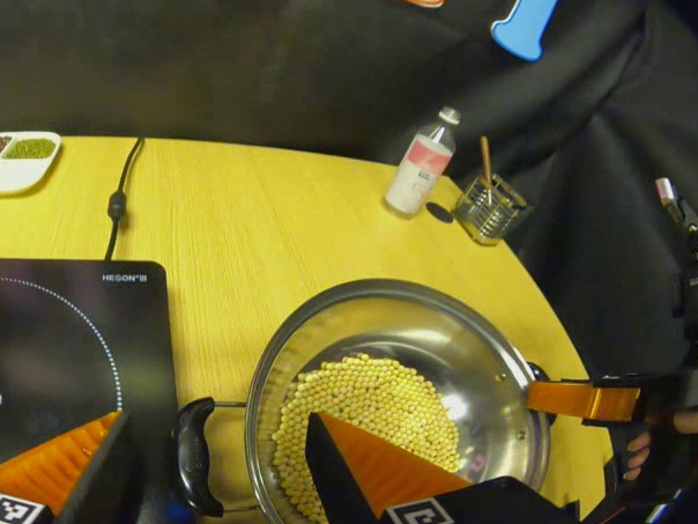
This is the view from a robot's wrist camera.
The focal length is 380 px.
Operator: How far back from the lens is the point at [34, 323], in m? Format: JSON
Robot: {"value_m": 0.162}
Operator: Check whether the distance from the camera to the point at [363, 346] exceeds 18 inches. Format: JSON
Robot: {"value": false}
